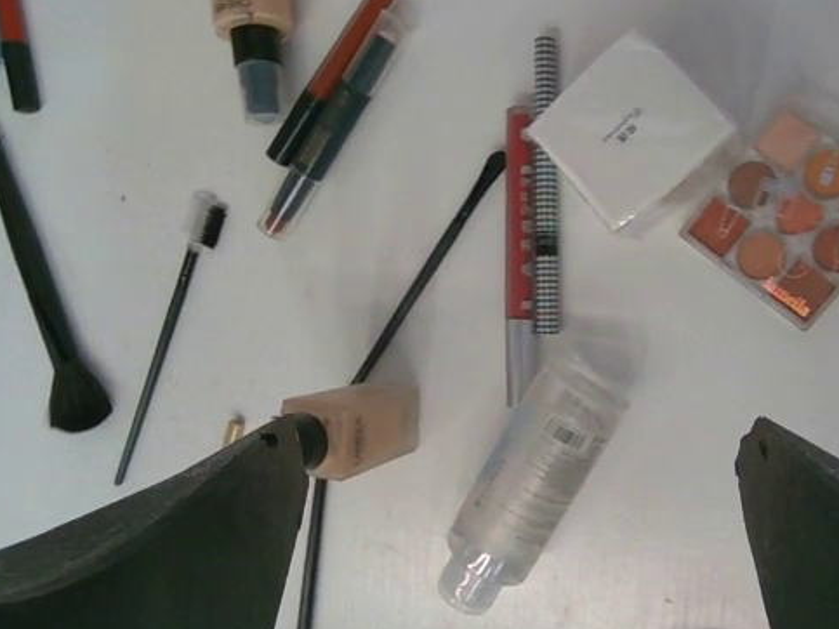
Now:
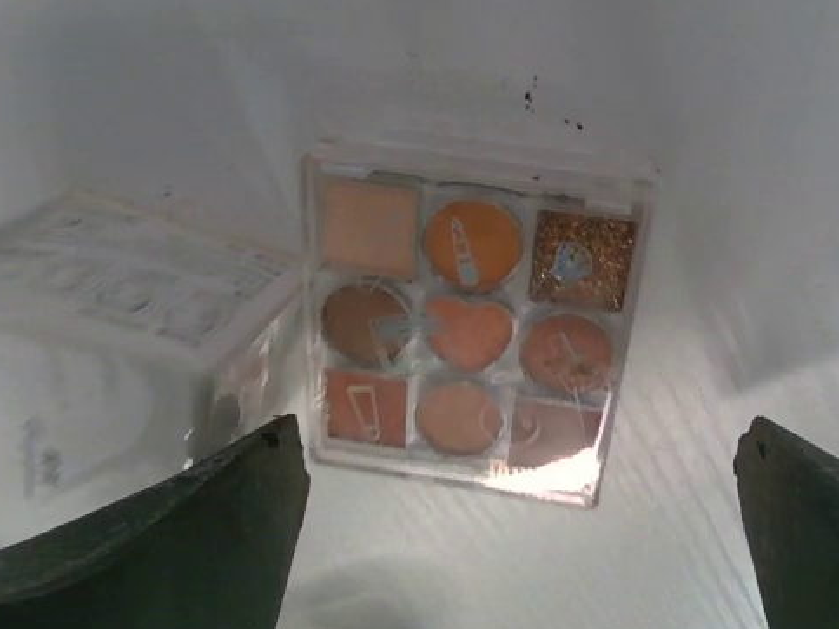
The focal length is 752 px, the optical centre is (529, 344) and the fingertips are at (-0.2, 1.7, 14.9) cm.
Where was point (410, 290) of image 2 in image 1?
[784, 178]
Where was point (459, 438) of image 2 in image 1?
[753, 267]
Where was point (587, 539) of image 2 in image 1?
[794, 348]
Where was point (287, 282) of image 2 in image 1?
[731, 137]
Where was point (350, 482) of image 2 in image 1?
[686, 258]
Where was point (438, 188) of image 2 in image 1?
[832, 141]
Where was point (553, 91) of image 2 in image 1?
out of view
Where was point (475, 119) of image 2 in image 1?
out of view
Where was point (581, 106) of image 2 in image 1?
out of view
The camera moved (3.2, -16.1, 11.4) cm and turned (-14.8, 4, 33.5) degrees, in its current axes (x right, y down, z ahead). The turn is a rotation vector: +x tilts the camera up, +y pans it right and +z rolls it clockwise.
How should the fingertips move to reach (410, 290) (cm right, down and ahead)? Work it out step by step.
In image 1: (784, 178)
Lens distortion: small
With the camera's turn undone = (784, 178) rotated by (14.8, -4, -33.5) degrees = (550, -143)
Parallax in y = -143 - 290 = -433 px
Pixels from centre = -143 - 344 = -487 px
Depth = (focal length * move down - pixels from centre * move ahead) / parallax = (752 * (-16.1) - (-487) * 11.4) / (-433) = (-12107.2 - (-5551.8)) / (-433) = -6555.4 / (-433) = 15.1 cm
Right of the camera = (x - centre x) * depth / focal length = (410 - 529) * 15.1 / 752 = -2.4 cm
Down from the camera = (y - centre y) * depth / focal length = (290 - 344) * 15.1 / 752 = -1.1 cm
From the fingertips = (right, down, depth) - fingertips = (-2.4, -1.1, 15.1) - (-0.2, 1.7, 14.9) = (-2.2, -2.8, 0.2) cm
If I closed now, would that point be between the fingertips? no
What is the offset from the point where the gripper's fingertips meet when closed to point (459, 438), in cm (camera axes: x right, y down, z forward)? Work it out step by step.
In image 1: (753, 267)
Lens distortion: small
With the camera's turn undone = (753, 267) rotated by (14.8, -4, -33.5) degrees = (573, -32)
Parallax in y = -32 - 438 = -470 px
Pixels from centre = -32 - 344 = -376 px
Depth = (focal length * move down - pixels from centre * move ahead) / parallax = (752 * (-16.1) - (-376) * 11.4) / (-470) = (-12107.2 - (-4286.4)) / (-470) = -7820.8 / (-470) = 16.6 cm
Right of the camera = (x - centre x) * depth / focal length = (459 - 529) * 16.6 / 752 = -1.5 cm
Down from the camera = (y - centre y) * depth / focal length = (438 - 344) * 16.6 / 752 = 2.1 cm
From the fingertips = (right, down, depth) - fingertips = (-1.5, 2.1, 16.6) - (-0.2, 1.7, 14.9) = (-1.3, 0.4, 1.7) cm
If I closed now, would that point be between the fingertips? maybe
